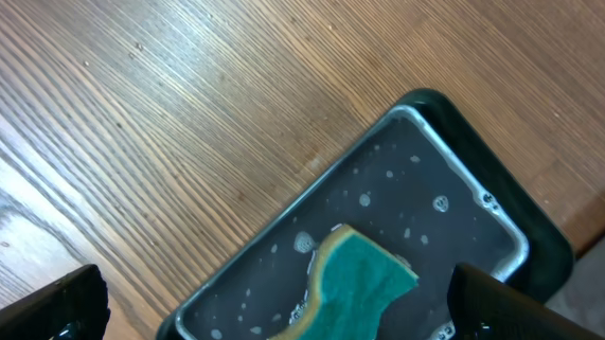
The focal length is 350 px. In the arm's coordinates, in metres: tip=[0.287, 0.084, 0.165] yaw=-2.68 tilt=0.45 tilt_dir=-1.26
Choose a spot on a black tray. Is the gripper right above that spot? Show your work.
Black tray: pixel (468, 172)
Going straight down, the gripper lands at: (260, 200)
Gap right in the image ~ 0.168 m
Gap up in the image ~ 0.025 m
Image right, in the arm's axes = (cos(yaw), sin(yaw)) = (cos(-2.68), sin(-2.68)) = (-0.895, -0.445)
Image up, in the arm's axes = (-sin(yaw), cos(yaw)) = (0.445, -0.895)
Move = gap right * image right + gap up * image up = 0.168 * (-0.895, -0.445) + 0.025 * (0.445, -0.895) = (-0.139, -0.097) m
New position = tip + move = (0.287, 0.084) + (-0.139, -0.097) = (0.148, -0.013) m
Distance to move = sqrt((-0.139)**2 + (-0.097)**2) = 0.169 m
Lined up (within 0.02 m)? 0.169 >= 0.02, so no
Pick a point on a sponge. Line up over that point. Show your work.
Sponge: pixel (352, 288)
Going straight down, the gripper lands at: (260, 200)
Gap right in the image ~ 0.066 m
Gap up in the image ~ -0.060 m
Image right, in the arm's axes = (cos(yaw), sin(yaw)) = (cos(-2.68), sin(-2.68)) = (-0.895, -0.445)
Image up, in the arm's axes = (-sin(yaw), cos(yaw)) = (0.445, -0.895)
Move = gap right * image right + gap up * image up = 0.066 * (-0.895, -0.445) + (-0.060) * (0.445, -0.895) = (-0.086, 0.024) m
New position = tip + move = (0.287, 0.084) + (-0.086, 0.024) = (0.201, 0.108) m
Distance to move = sqrt((-0.086)**2 + 0.024**2) = 0.089 m
Lined up before the move (within 0.02 m)? 0.089 >= 0.02, so no
